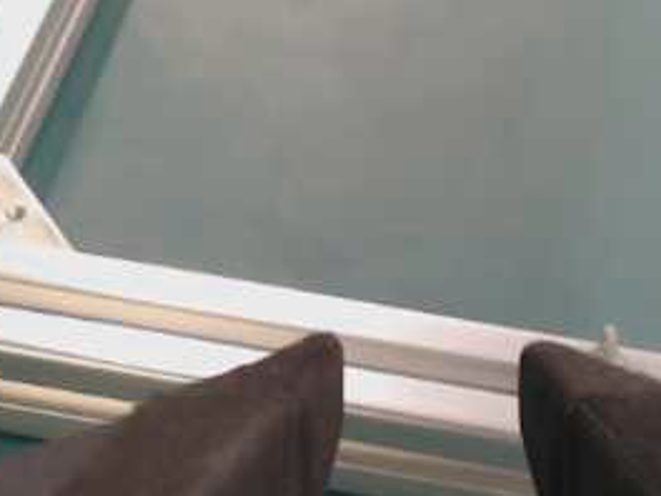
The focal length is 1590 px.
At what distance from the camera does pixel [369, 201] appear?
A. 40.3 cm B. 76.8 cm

A

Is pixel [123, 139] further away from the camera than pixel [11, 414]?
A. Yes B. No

A

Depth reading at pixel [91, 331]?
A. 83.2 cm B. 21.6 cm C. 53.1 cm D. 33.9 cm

D

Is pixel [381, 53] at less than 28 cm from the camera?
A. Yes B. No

B

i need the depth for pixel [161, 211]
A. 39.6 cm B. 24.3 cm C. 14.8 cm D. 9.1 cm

A

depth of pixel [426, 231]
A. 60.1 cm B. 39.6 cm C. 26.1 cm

B

